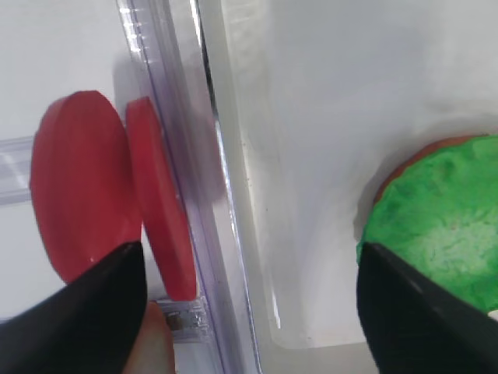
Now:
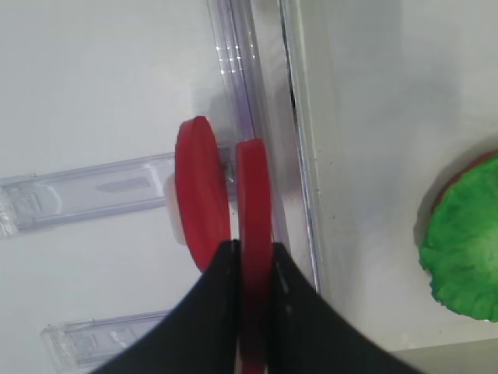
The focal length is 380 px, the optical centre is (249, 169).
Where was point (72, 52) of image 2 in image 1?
out of view
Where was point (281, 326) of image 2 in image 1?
on the gripper
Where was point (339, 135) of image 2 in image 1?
[271, 118]
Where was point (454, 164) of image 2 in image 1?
[400, 154]
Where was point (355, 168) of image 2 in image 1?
[289, 156]
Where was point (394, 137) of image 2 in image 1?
[333, 122]
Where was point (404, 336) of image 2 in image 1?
[340, 332]
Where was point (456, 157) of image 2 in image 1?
[402, 146]
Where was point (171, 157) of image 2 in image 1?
hidden
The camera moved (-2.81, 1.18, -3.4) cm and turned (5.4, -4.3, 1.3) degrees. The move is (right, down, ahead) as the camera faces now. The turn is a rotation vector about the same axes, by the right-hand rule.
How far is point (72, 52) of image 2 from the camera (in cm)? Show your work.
Same point in image 1: out of view, so can't triangulate
Depth by eye ~ 21.2 cm
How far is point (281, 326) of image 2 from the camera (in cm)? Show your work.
Same point in image 1: it moves with the camera, so can't triangulate
Depth by eye ~ 7.7 cm
